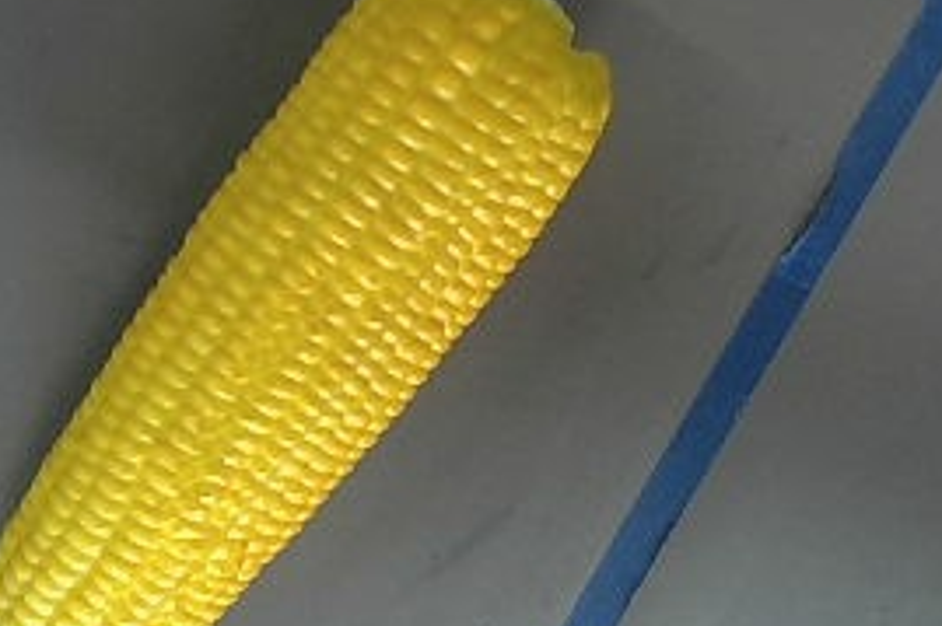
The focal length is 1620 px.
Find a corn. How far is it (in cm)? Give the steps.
Pixel: (439, 127)
Opposite edges: (140, 310), (353, 463)
Size in pixels = sqrt((353 - 140)^2 + (463 - 310)^2) = 262 px
Physical size ≈ 4.6 cm
Depth = focal length * physical size / size in pixels = 1620 * 4.6 / 262 = 28.4 cm
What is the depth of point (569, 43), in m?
0.276
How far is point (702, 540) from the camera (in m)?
0.333
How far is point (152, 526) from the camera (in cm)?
27.9
